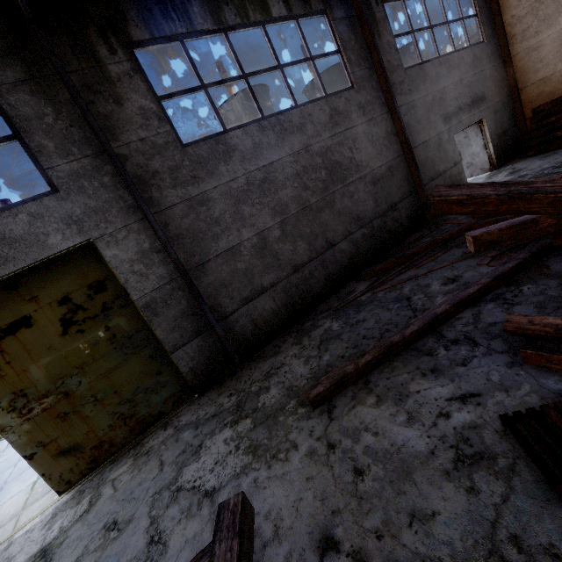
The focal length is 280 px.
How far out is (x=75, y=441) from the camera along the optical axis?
5.30 metres

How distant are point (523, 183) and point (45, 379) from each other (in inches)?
292

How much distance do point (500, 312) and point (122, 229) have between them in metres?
6.68

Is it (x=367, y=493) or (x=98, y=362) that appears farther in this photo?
(x=98, y=362)

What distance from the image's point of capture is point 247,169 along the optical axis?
21.7 ft

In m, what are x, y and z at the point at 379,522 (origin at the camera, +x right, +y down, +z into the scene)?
(0.91, 2.21, 2.58)

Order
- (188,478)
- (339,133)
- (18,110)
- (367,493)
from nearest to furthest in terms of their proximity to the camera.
(367,493) → (188,478) → (18,110) → (339,133)

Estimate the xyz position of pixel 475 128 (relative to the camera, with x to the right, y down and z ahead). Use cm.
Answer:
(814, -637, 1176)

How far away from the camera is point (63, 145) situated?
500cm

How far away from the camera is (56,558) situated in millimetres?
3957

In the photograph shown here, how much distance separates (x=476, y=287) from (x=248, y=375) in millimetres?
4639

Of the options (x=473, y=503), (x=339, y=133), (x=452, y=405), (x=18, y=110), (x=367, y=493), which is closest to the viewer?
(x=473, y=503)

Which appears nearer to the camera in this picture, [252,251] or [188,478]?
[188,478]

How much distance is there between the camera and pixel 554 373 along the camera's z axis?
3062 mm

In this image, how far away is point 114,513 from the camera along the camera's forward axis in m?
4.22

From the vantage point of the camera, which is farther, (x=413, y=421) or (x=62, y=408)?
(x=62, y=408)

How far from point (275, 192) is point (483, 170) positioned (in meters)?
10.8

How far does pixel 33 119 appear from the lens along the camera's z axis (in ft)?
15.8

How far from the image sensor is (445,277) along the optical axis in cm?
593

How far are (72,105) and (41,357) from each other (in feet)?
15.0

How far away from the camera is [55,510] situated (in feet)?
16.2

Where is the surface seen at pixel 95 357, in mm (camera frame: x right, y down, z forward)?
(-3596, 1488, 5441)

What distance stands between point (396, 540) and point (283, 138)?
24.6 ft
